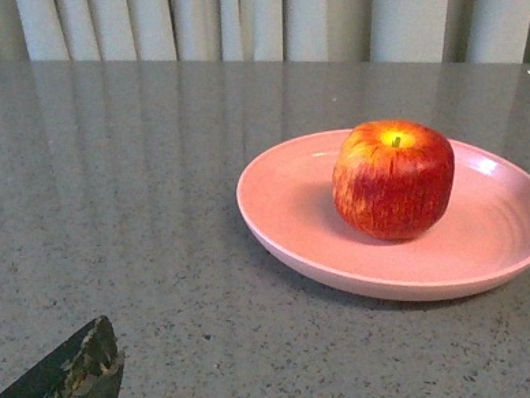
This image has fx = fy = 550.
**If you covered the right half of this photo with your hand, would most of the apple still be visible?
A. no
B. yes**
A

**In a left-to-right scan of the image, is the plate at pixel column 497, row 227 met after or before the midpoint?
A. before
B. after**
B

